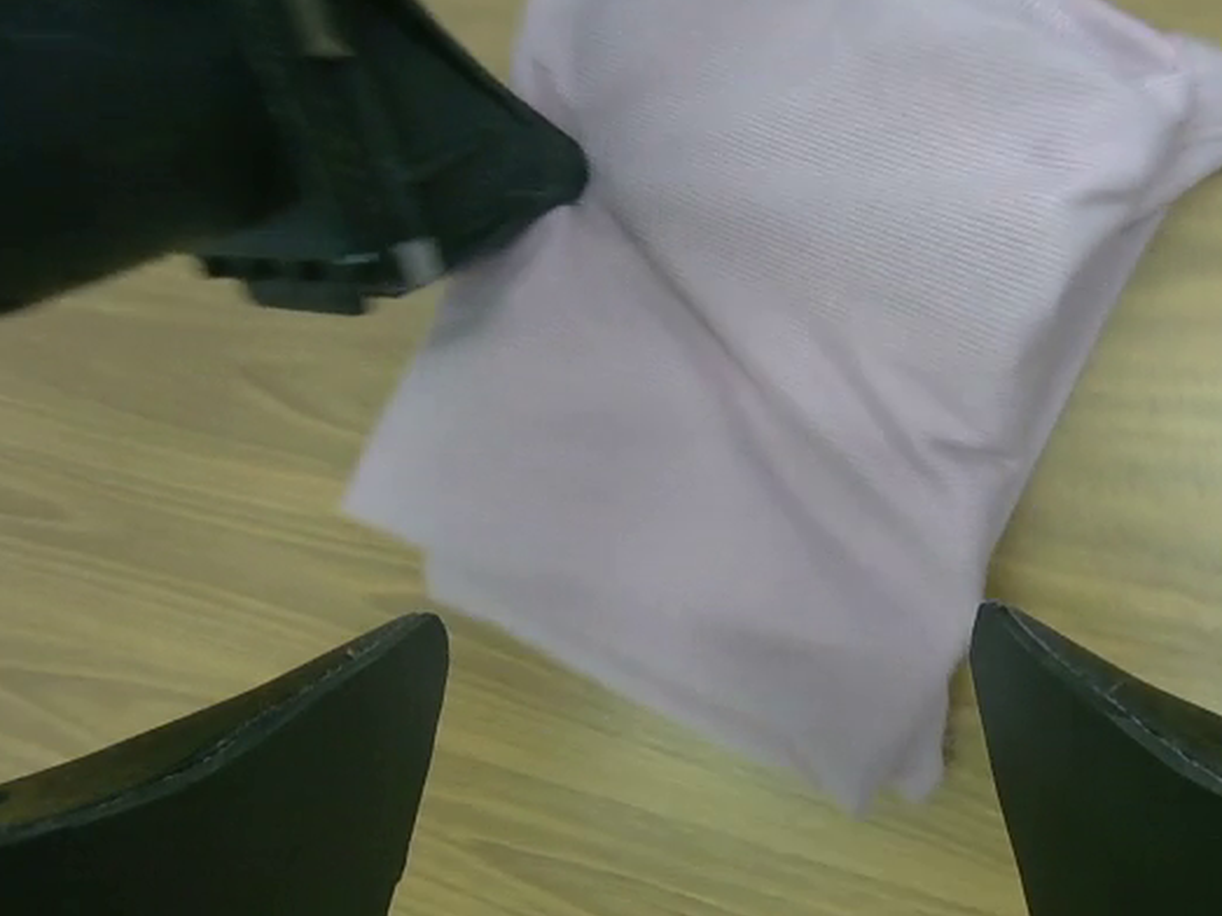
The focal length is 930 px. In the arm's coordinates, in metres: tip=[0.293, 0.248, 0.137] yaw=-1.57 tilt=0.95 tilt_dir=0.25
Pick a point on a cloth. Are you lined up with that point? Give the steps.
Cloth: at (711, 440)
Going straight down, the gripper lands at: (842, 595)
Gap right in the image ≈ -0.036 m
Gap up in the image ≈ 0.042 m
Image right, in the arm's axes = (cos(yaw), sin(yaw)) = (cos(-1.57), sin(-1.57)) = (0.001, -1.000)
Image up, in the arm's axes = (-sin(yaw), cos(yaw)) = (1.000, 0.001)
Move = gap right × image right + gap up × image up = -0.036 × (0.001, -1.000) + 0.042 × (1.000, 0.001) = (0.042, 0.036) m
Target = tip + move = (0.293, 0.248) + (0.042, 0.036) = (0.335, 0.284) m
Length of the move = √(0.042² + 0.036²) = 0.055 m
Lined up (within 0.02 m)? 0.055 ≥ 0.02, so no
